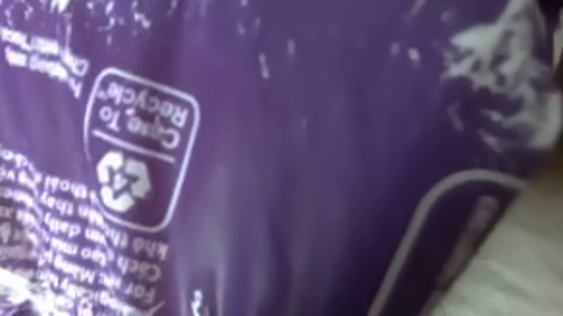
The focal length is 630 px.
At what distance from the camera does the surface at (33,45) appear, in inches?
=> 2.9 inches.
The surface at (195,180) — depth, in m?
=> 0.070 metres.
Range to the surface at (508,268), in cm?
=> 10.8 centimetres.
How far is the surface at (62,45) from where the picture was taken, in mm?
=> 72 millimetres.
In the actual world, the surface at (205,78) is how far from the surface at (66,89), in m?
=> 0.018 metres.
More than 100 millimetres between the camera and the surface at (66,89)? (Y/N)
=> N.
